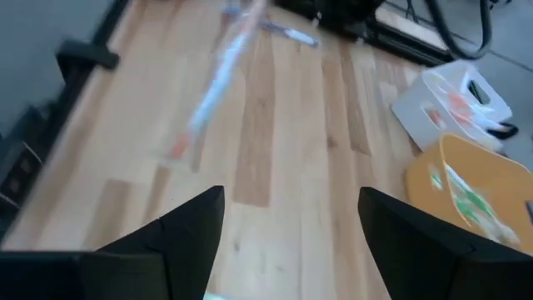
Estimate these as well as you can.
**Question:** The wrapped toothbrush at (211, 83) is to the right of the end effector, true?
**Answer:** Nope.

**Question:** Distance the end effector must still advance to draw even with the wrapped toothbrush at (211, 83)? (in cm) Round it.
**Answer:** ~29 cm.

